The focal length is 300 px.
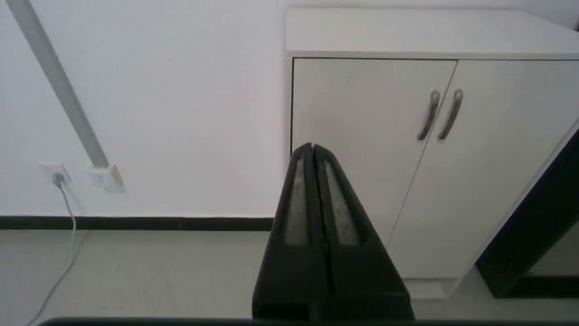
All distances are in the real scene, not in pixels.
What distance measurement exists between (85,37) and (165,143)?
0.978 feet

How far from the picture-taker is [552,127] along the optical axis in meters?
0.491

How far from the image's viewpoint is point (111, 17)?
620mm

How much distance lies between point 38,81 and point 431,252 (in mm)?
1032

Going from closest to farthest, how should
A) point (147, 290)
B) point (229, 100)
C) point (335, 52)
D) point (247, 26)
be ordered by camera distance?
point (335, 52)
point (247, 26)
point (229, 100)
point (147, 290)

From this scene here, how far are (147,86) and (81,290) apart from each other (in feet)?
2.155

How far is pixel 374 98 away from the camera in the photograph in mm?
443

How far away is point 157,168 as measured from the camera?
0.879 m

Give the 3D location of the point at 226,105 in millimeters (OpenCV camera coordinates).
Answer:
(-155, -156, 747)

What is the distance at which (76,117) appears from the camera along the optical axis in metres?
0.749

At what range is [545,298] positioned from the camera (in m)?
0.909

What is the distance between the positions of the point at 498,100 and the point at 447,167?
0.140m

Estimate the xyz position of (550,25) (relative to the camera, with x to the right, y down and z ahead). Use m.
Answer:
(0.471, -0.254, 0.530)

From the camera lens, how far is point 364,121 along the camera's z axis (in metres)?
0.470

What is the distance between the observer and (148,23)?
62.8 centimetres

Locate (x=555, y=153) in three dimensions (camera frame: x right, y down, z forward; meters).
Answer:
(0.476, -0.025, 0.524)

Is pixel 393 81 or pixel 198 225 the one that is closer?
pixel 393 81

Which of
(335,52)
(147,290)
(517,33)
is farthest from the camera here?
(147,290)

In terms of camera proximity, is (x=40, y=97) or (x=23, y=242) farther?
(x=23, y=242)

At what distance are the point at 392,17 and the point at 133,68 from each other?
57.1 cm

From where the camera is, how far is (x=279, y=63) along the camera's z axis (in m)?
0.669

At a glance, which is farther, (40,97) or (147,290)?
(147,290)

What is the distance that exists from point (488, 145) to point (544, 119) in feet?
0.283
